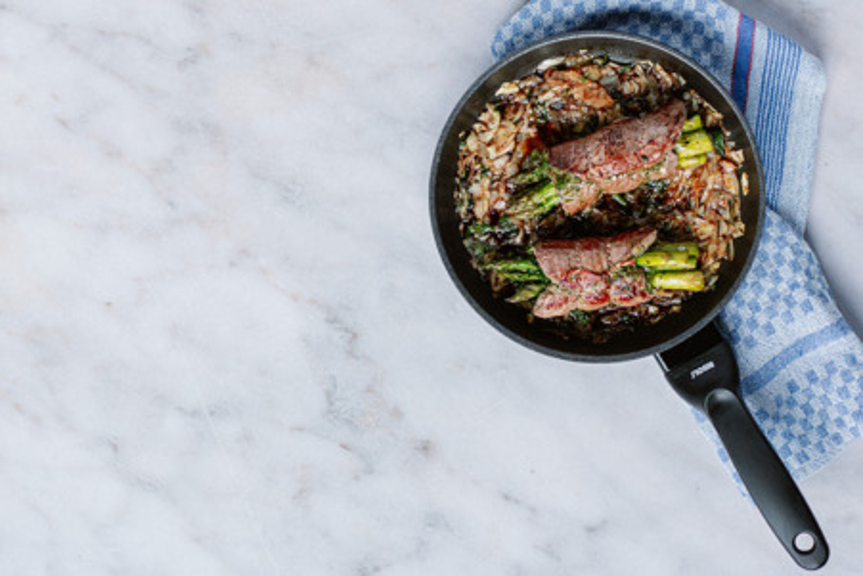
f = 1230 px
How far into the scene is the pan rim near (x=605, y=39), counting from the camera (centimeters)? about 88.2cm
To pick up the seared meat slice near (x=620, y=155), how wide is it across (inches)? about 1.9in
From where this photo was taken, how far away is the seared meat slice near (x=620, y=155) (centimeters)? about 88.1cm
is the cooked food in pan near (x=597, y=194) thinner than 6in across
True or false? false
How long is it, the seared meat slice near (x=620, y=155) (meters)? about 0.105m
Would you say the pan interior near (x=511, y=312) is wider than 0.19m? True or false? true
